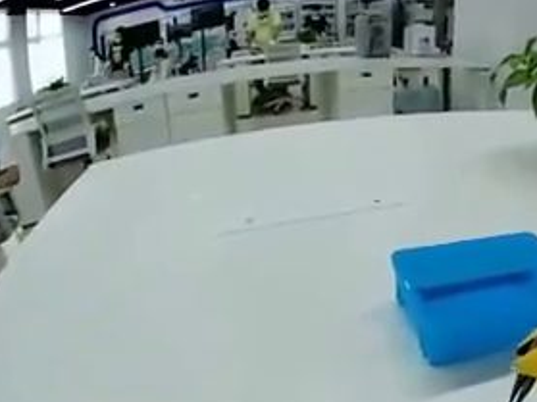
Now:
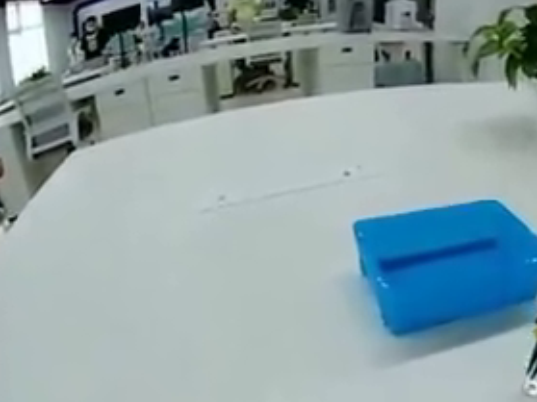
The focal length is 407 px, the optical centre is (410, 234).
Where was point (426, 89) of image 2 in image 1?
[448, 116]
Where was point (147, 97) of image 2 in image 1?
[166, 113]
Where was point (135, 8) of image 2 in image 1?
[154, 24]
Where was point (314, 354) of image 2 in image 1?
[348, 386]
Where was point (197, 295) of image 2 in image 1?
[223, 319]
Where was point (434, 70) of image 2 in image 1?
[451, 96]
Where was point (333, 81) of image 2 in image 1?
[352, 105]
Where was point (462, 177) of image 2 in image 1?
[490, 208]
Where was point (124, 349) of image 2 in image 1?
[146, 371]
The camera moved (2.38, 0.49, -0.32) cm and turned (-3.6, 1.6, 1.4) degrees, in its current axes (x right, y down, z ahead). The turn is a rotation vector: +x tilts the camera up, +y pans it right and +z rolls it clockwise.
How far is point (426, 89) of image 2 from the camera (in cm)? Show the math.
In image 1: (448, 116)
Lens distortion: too large to triangulate
Depth by eye ≈ 114.3 cm
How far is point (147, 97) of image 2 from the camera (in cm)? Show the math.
In image 1: (166, 113)
Lens distortion: too large to triangulate
Depth by eye ≈ 196.9 cm
